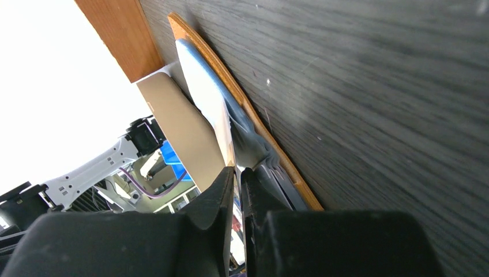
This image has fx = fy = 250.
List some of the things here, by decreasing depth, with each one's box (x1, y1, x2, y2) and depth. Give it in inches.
wooden board: [76, 0, 164, 83], 9.4 in
wooden board: [168, 13, 323, 210], 4.8 in
wooden board: [141, 0, 489, 277], 1.9 in

